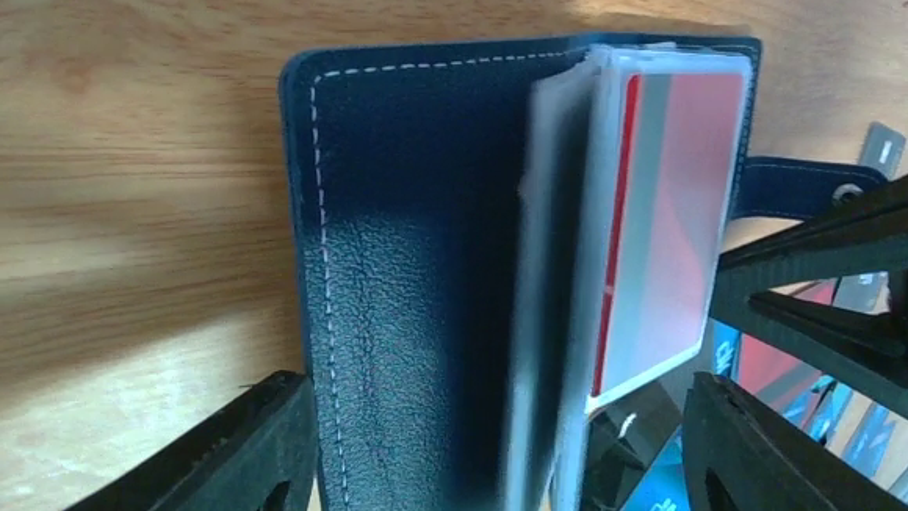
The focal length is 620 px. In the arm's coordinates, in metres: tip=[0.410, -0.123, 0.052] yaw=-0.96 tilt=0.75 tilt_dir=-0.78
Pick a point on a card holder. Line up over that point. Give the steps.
Card holder: pixel (404, 135)
Spot straight below the gripper: (391, 326)
Offset right in the image ≈ 0.005 m
Offset up in the image ≈ 0.037 m
Image right, in the arm's axes = (cos(yaw), sin(yaw)) = (cos(-0.96), sin(-0.96)) = (0.574, -0.819)
Image up, in the arm's axes = (-sin(yaw), cos(yaw)) = (0.819, 0.574)
Move = offset right × image right + offset up × image up = 0.005 × (0.574, -0.819) + 0.037 × (0.819, 0.574) = (0.033, 0.017) m
Goal = tip + move = (0.410, -0.123) + (0.033, 0.017) = (0.443, -0.106) m
Distance to move = √(0.033² + 0.017²) = 0.037 m
Lined up before the move (within 0.02 m)? 0.037 ≥ 0.02, so no
